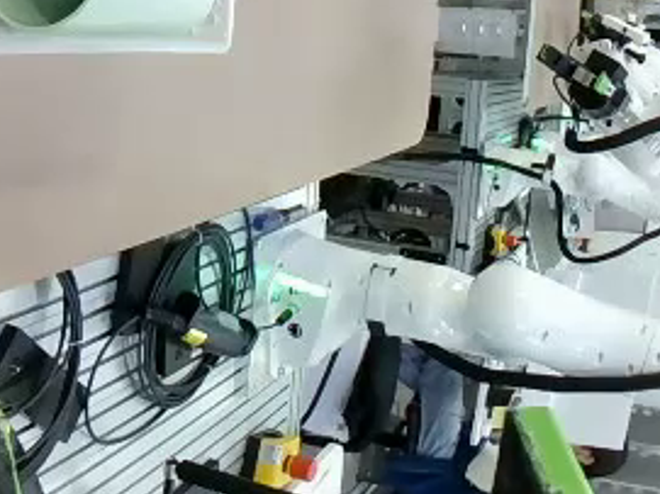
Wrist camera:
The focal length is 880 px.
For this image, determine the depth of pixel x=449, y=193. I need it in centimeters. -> 275.0
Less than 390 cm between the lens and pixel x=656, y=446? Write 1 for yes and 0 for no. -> 0
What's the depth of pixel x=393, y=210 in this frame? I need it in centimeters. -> 290.1
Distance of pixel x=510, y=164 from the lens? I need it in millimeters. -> 2589
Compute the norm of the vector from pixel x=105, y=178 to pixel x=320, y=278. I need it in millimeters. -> 645
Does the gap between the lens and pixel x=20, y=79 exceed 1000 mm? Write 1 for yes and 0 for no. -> 0
